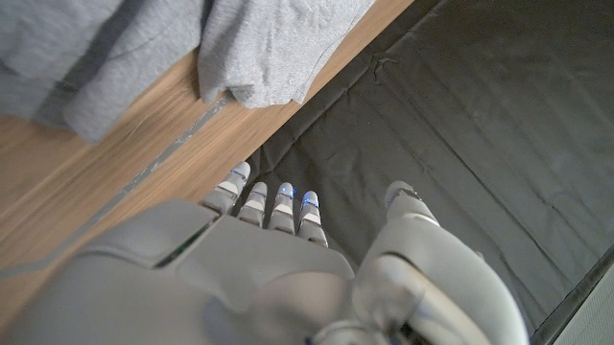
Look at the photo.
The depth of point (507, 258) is 53.1 cm.
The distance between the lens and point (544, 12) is 60.0 cm.
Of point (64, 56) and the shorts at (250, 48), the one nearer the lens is point (64, 56).
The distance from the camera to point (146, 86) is 14.5 cm.
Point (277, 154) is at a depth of 52.4 cm.
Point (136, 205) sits 29.8 cm from the camera.
